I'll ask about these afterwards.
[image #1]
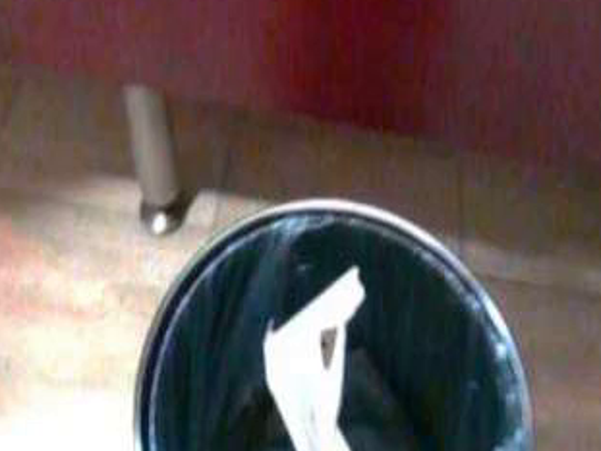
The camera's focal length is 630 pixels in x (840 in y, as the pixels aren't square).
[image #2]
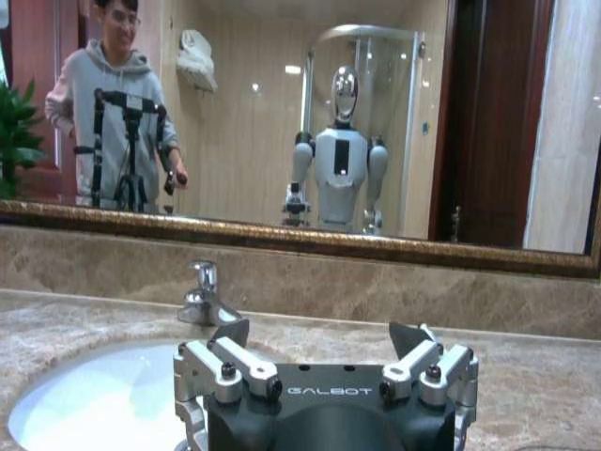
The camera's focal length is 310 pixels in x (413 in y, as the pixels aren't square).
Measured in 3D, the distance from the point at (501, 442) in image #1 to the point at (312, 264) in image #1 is 160 mm.
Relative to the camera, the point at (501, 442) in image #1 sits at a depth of 370 mm.
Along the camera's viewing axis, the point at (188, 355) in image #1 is 425 mm out.
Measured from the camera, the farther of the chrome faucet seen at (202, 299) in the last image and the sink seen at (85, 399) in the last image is the chrome faucet.
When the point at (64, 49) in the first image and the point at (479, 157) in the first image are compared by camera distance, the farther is the point at (479, 157) in the first image.
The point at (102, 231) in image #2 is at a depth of 358 mm.
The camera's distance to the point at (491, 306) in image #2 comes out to 369 mm.
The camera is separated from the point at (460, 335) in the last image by 367 mm.
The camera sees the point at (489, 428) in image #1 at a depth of 395 mm.
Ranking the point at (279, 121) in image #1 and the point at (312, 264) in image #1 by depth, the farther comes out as the point at (279, 121) in image #1.
